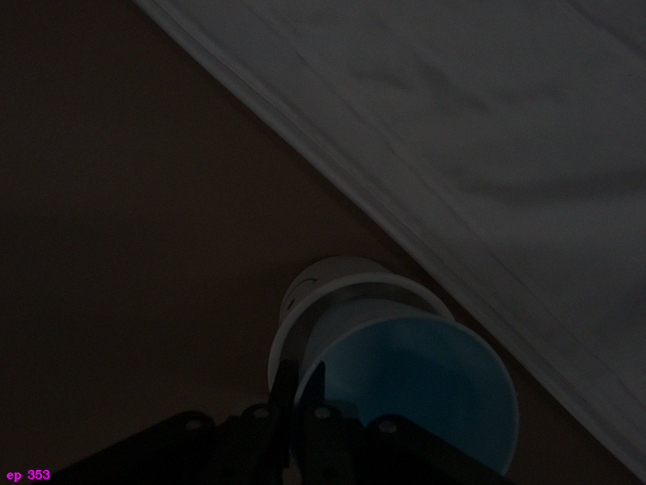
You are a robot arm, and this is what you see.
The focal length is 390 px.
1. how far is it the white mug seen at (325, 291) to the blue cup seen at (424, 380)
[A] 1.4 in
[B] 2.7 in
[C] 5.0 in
B
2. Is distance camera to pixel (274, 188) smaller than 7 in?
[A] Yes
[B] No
B
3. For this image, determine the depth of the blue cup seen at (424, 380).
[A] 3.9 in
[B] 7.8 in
B
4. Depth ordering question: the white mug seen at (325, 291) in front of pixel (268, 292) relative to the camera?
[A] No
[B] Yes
B
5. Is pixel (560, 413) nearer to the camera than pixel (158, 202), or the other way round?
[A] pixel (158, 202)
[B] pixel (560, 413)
A
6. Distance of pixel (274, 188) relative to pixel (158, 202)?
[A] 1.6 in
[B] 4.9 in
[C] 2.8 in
C
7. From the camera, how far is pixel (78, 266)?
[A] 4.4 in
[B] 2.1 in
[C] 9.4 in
C
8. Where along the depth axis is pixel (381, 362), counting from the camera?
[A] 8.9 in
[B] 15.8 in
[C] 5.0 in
A
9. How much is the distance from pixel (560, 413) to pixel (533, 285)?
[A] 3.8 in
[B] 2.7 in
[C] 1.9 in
A
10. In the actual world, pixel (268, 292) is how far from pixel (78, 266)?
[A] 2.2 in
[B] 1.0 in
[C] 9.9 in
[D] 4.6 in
D
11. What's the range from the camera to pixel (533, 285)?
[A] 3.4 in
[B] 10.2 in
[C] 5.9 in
B
